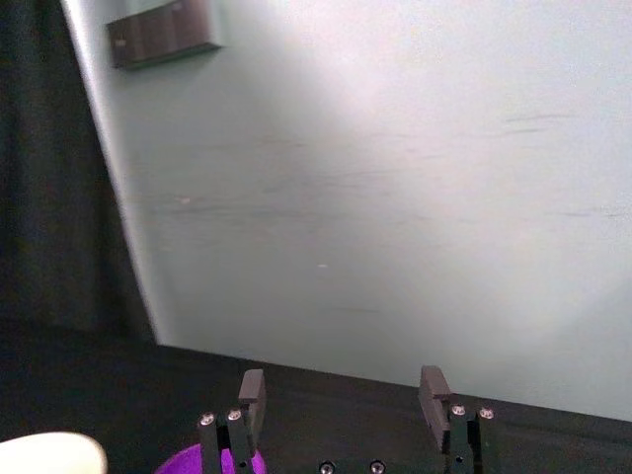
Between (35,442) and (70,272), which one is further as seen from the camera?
(70,272)

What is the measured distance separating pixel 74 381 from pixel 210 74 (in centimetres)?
58.6

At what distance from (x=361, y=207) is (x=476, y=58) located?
0.295m

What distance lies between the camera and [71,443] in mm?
265

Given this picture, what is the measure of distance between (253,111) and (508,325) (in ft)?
1.982

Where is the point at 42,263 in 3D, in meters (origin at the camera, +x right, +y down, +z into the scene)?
(-0.577, 0.054, 0.815)

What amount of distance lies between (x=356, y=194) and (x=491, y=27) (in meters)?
0.325

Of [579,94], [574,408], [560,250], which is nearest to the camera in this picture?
[579,94]

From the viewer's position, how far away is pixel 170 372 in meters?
0.484

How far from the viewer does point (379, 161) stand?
674mm

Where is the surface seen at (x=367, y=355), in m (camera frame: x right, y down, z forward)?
(0.106, 0.238, 0.782)

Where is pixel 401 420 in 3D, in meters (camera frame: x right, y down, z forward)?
(0.082, 0.174, 0.368)

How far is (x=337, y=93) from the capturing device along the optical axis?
67.6 cm

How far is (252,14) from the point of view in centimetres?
70.7

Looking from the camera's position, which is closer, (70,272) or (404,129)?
(404,129)

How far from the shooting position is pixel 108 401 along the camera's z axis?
1.461ft

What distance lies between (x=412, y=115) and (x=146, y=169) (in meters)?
0.601

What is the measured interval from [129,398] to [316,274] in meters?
0.410

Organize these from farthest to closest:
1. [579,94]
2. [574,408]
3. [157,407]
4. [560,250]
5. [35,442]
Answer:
[574,408] > [560,250] > [579,94] > [157,407] > [35,442]

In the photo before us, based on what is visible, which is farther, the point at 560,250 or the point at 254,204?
the point at 254,204

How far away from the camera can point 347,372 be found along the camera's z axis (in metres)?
0.813

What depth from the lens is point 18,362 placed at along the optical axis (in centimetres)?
55.3

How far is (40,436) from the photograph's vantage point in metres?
0.271
